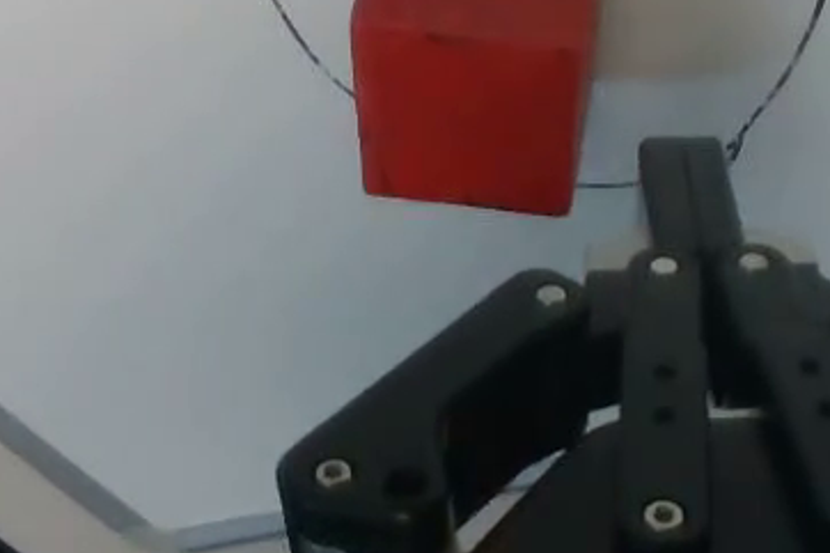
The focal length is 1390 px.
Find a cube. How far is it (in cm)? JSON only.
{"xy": [473, 42], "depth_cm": 27.7}
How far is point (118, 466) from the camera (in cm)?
53.8
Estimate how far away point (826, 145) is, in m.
0.36
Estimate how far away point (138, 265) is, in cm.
43.6
